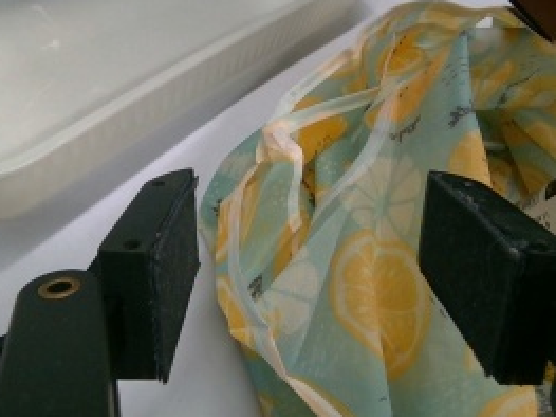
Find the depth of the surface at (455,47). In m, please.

Approx. 0.178 m

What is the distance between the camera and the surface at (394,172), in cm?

Approx. 17.9 cm

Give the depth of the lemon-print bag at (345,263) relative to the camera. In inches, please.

Approx. 6.1 in

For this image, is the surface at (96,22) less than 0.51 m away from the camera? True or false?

True

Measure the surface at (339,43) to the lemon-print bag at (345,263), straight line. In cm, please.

Approx. 19.9 cm

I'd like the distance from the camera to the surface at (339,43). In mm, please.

Approx. 306 mm

